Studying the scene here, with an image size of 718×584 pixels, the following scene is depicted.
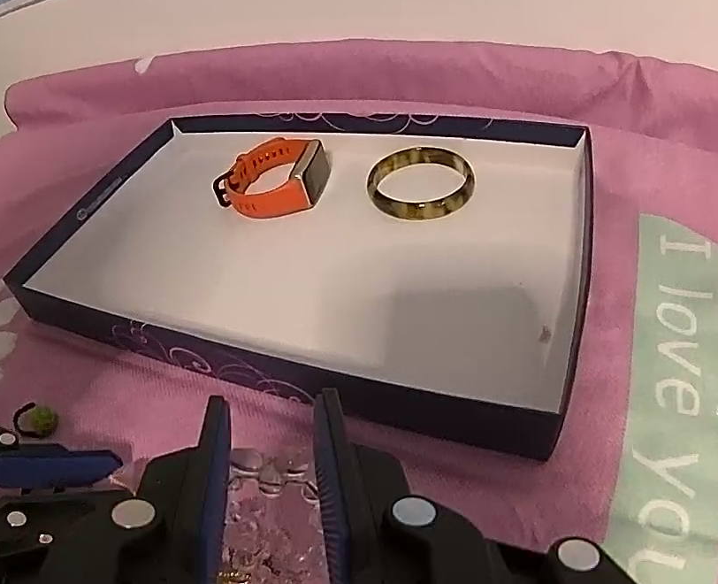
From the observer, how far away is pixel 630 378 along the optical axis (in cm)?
20.2

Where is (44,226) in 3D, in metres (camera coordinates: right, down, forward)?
(-0.232, -0.049, 0.353)

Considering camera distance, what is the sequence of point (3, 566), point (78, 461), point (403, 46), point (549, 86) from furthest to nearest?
1. point (403, 46)
2. point (549, 86)
3. point (78, 461)
4. point (3, 566)

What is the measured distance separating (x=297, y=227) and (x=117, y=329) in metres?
0.114

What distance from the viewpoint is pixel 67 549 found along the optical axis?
0.199 feet

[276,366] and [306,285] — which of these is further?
[306,285]

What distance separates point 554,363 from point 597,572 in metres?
0.157

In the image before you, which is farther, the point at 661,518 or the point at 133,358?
the point at 133,358

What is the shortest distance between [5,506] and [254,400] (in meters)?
0.112

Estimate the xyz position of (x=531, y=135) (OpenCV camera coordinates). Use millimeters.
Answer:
(102, -88, 293)

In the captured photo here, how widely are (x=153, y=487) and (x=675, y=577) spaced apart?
6.61 inches

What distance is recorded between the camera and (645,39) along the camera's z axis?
0.304m

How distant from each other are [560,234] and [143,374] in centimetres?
21.8

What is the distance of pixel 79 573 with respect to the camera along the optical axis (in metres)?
0.057

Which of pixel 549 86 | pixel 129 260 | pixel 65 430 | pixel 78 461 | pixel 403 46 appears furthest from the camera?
pixel 403 46

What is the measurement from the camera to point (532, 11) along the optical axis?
326 mm

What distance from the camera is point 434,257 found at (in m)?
0.266

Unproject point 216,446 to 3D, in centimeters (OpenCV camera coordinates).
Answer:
(-2.6, 2.9, 9.5)

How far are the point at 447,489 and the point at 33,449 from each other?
6.35 inches

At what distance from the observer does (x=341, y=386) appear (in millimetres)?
195

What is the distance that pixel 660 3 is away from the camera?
28.2 centimetres

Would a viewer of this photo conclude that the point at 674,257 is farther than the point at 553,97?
No

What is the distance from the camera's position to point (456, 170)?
0.315m
